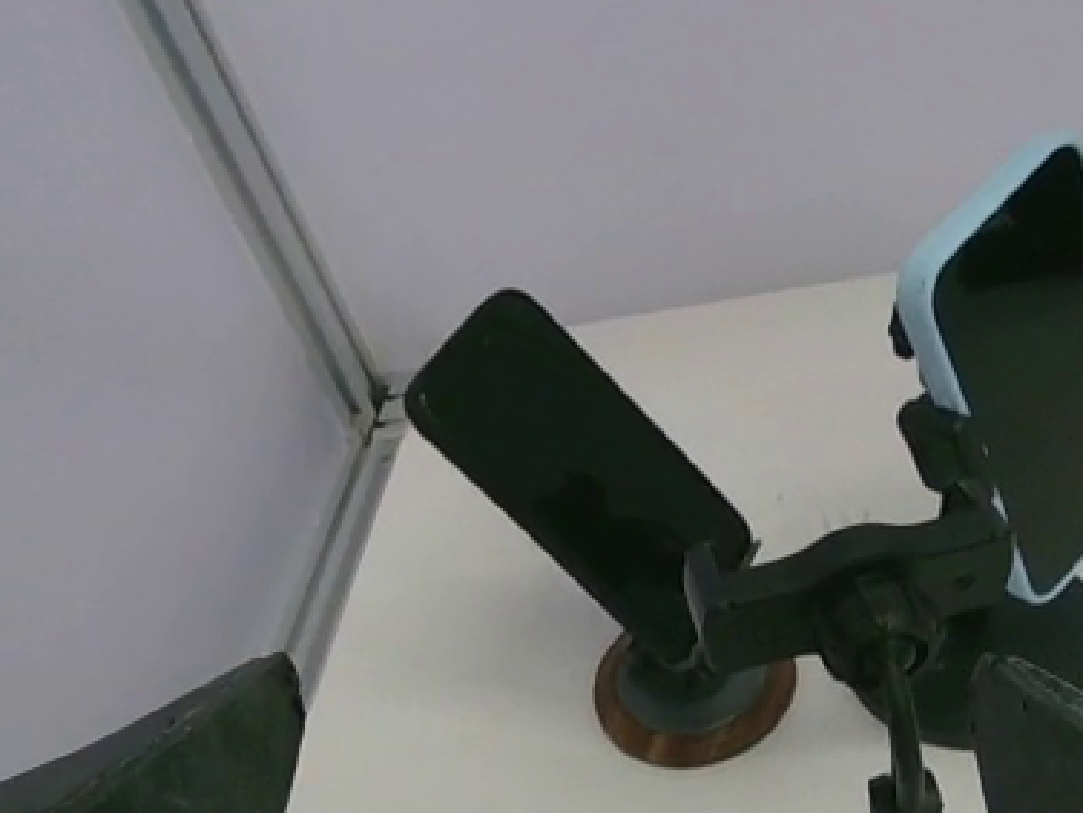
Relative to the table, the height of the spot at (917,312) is 222mm.
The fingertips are 287mm off the table.
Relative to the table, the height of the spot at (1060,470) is 138mm.
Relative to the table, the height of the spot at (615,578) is 102mm.
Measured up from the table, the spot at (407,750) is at 0mm.
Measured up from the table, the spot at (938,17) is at 151mm.
